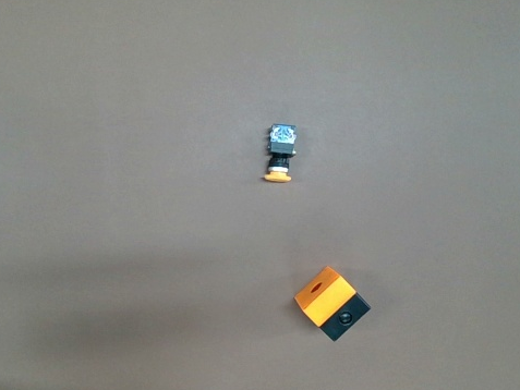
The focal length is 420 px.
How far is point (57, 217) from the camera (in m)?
0.633
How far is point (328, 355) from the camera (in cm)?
66.9
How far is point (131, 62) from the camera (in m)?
0.598
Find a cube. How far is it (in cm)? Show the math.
Position in the image: (328, 301)
Edges: (310, 281), (352, 324)
Size in the image = √((352 − 310)² + (324 − 281)²) = 60 px
Actual size ≈ 8.9 cm
Depth = focal length × actual size ÷ size in the image = 420 × 8.9 ÷ 60 = 62.3 cm
